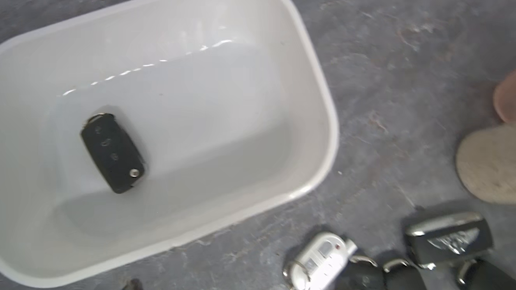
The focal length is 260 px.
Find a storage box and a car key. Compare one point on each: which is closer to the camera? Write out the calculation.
Storage box: pixel (3, 189), depth ~ 18.9 cm
Car key: pixel (113, 153), depth ~ 22.2 cm
Comparison: 18.9 < 22.2
Closer: storage box
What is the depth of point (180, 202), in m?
0.230
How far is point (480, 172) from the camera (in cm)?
21.7
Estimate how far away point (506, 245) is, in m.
0.230
